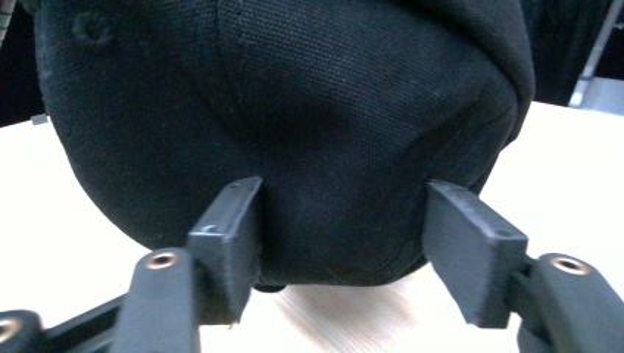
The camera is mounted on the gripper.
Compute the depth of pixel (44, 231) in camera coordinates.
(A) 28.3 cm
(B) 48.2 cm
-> A
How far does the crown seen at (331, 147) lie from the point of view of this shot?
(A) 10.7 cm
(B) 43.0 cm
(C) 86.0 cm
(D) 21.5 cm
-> A
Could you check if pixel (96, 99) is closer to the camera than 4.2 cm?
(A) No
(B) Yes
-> A
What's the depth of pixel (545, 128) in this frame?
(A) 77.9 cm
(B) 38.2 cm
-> B
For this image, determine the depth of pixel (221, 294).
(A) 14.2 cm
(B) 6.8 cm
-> B
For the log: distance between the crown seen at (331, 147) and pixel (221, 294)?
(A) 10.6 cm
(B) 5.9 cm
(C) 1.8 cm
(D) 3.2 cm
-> B
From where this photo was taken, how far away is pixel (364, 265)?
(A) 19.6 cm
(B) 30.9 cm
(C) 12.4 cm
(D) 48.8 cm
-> C
